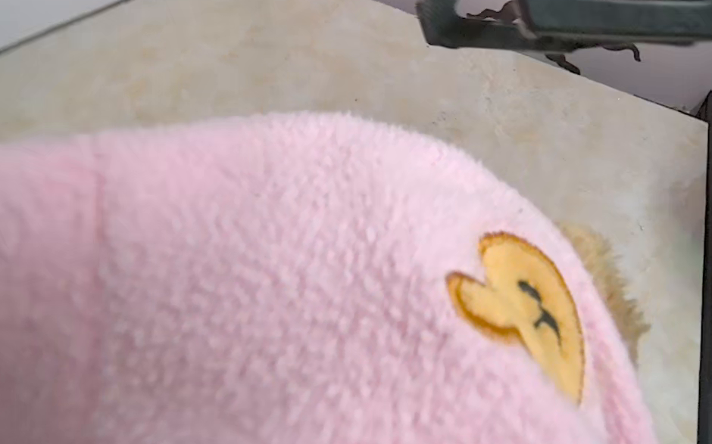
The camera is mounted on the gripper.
What's the distance to the surface at (629,230) from the camera position? No need to be exact. 44cm
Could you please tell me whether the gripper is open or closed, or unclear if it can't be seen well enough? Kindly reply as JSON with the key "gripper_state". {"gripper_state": "unclear"}
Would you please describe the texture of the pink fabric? The pink fabric has a soft, fluffy, fleece-like texture.
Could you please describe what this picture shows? A fluffy pink fabric item with a yellow-orange appliqué lies on a beige, mottled surface, with part of a dark object visible at the top edge.
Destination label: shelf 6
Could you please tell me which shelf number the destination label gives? The destination label gives shelf 6.
